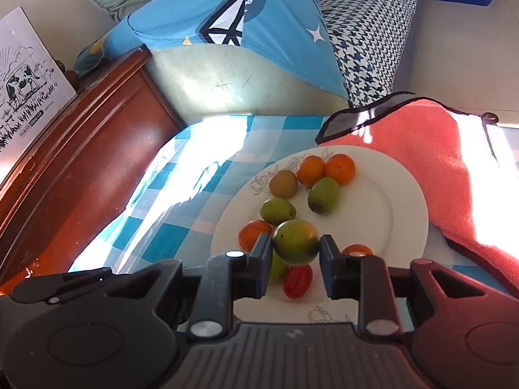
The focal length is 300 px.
The small orange fruit at pixel (339, 166) — how wide is it in reality? A rough figure will do.
3 cm.
Estimate how far from the lens the white plate at pixel (381, 211) is. A rough figure will do.
25 cm.
